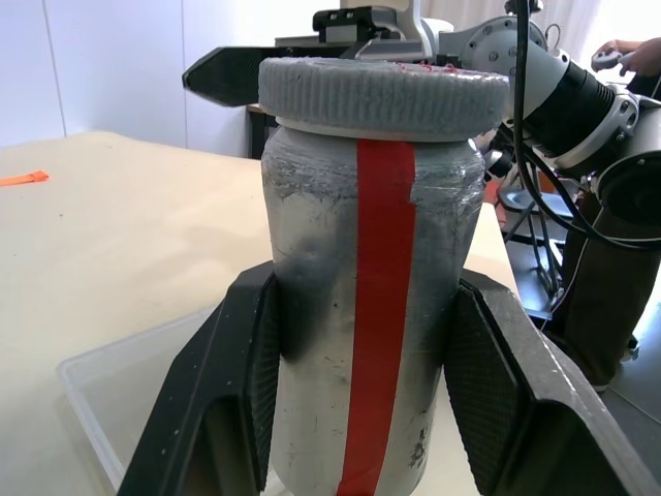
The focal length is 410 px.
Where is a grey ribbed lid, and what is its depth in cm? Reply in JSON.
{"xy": [343, 97], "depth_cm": 6.4}
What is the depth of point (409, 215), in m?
0.067
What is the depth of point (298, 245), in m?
0.074
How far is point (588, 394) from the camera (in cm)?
6.0
